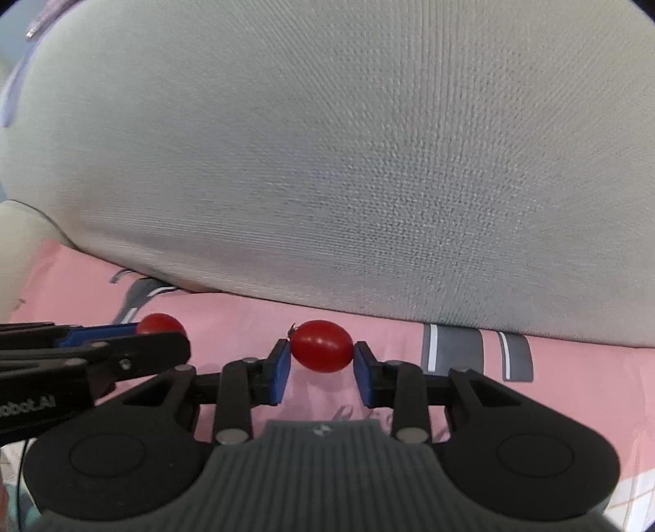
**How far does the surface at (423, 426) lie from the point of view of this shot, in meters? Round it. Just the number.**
0.06

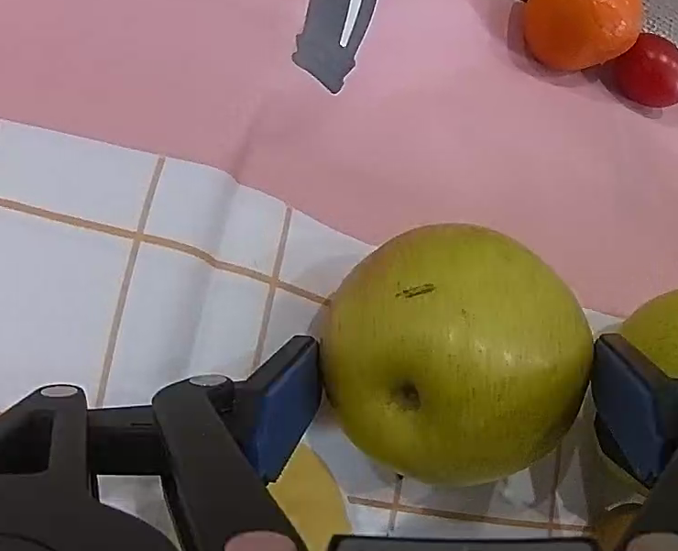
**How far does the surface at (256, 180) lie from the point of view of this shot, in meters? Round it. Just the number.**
0.16

